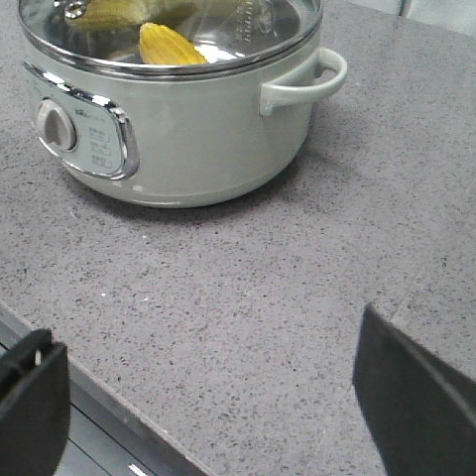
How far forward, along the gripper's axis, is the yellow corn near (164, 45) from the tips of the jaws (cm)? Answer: Roughly 36.3 cm ahead of the tips.
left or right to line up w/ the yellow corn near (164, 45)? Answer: Left, judging by the image.
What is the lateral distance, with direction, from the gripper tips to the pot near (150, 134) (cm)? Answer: I'd say 3.9 cm left.
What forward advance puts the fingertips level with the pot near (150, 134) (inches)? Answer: The pot near (150, 134): 9.6 in.
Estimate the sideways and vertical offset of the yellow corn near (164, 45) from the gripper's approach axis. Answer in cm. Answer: Shift 3.7 cm left and 6.9 cm up.
